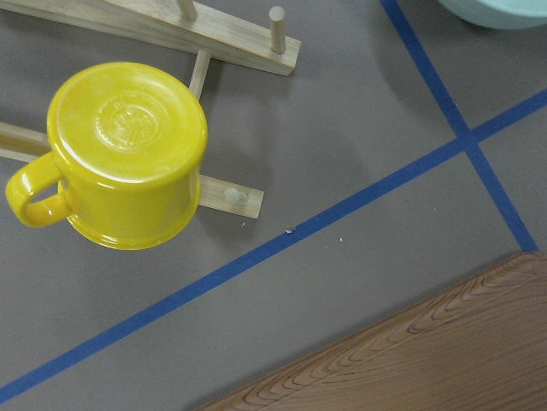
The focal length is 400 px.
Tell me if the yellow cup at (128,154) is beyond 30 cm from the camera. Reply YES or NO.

NO

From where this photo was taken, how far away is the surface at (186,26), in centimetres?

Roughly 24 cm

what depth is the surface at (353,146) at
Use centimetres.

Roughly 27 cm

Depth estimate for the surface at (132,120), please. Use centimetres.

Roughly 17 cm

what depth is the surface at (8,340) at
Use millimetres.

Roughly 272 mm

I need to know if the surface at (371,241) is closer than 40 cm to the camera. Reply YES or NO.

YES

